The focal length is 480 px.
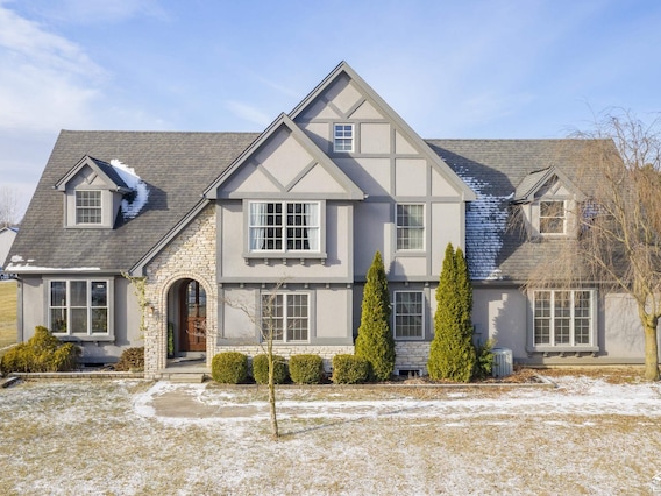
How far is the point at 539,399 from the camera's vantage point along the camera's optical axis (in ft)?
44.9

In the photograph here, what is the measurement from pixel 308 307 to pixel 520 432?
7.43 m

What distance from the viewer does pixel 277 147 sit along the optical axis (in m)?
15.8

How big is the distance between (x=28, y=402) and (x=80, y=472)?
5.66 metres

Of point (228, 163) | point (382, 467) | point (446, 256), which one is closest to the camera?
point (382, 467)

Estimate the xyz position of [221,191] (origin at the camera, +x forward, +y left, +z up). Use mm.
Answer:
(15650, 3509, 1823)

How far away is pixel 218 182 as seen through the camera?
15.5m

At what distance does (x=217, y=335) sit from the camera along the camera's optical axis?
52.2ft

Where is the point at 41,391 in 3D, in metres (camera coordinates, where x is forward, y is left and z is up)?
(14.54, 8.65, -4.30)

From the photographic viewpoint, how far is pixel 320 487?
8627 millimetres

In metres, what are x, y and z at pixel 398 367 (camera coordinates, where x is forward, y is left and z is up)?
(16.46, -2.31, -4.05)

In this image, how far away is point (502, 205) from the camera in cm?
1880

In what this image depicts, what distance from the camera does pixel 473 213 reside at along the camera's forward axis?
1857 cm

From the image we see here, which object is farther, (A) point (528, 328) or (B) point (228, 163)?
(B) point (228, 163)

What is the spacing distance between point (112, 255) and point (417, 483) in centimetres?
1387

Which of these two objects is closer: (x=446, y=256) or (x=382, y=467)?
(x=382, y=467)

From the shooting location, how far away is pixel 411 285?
16.7 m

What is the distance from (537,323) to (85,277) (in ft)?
53.6

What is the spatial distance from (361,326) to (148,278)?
7228mm

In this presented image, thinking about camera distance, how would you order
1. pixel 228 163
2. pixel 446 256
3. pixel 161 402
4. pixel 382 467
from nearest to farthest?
pixel 382 467 → pixel 161 402 → pixel 446 256 → pixel 228 163

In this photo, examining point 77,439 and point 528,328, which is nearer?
point 77,439

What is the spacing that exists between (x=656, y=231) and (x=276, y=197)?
11978mm

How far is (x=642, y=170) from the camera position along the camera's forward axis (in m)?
14.7
